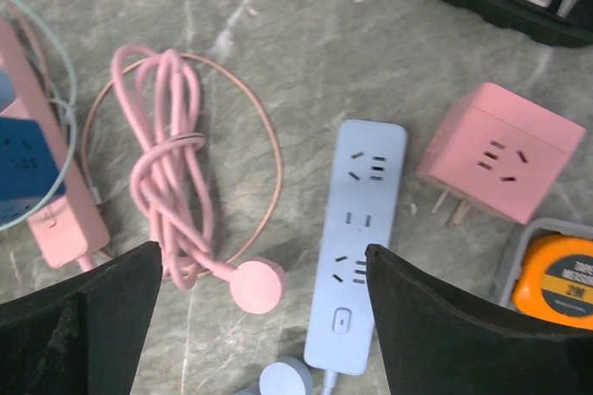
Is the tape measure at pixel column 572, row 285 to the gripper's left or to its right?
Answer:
right
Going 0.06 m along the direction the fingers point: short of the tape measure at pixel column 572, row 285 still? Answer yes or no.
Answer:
no
